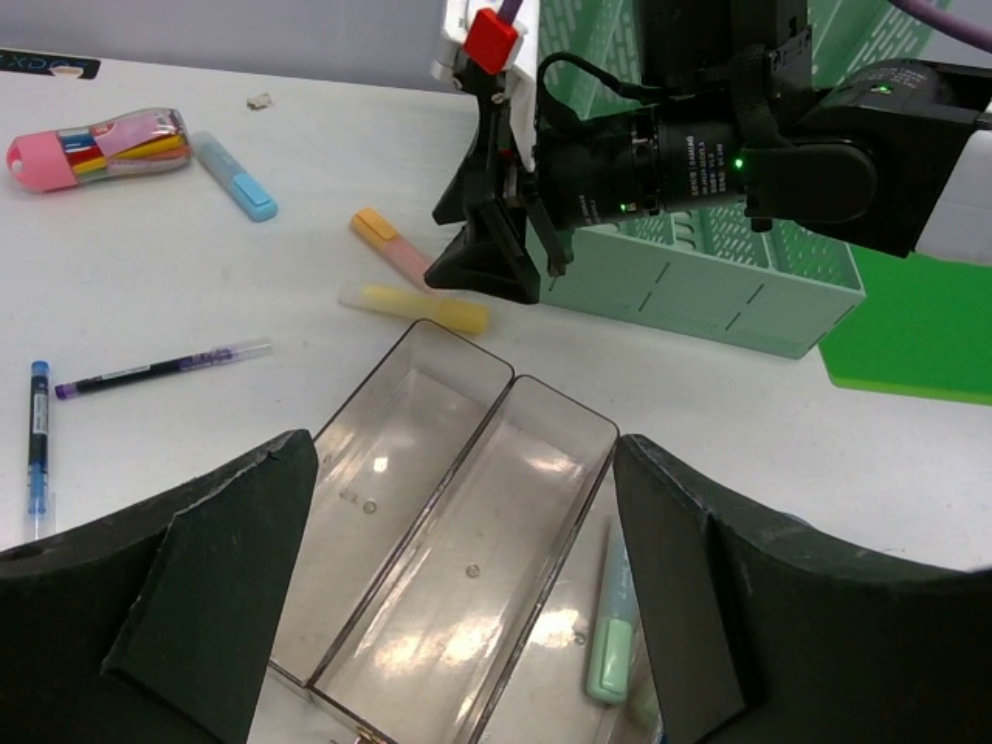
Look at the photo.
Side of the gripper the blue pen @ x=36, y=434 is on (as seen in the image): left
For the purple pen @ x=154, y=369 to be centred across the width of the image, it must move to the right.
If the purple pen @ x=154, y=369 were picked up and set down at the green highlighter @ x=609, y=659, it would have traveled across the image to the right.
Vertical direction of the green highlighter @ x=609, y=659 from the purple pen @ x=154, y=369 in the frame: down
Sliding the blue pen @ x=36, y=434 over to the green highlighter @ x=609, y=659 would move it in the image in this vertical direction: down.
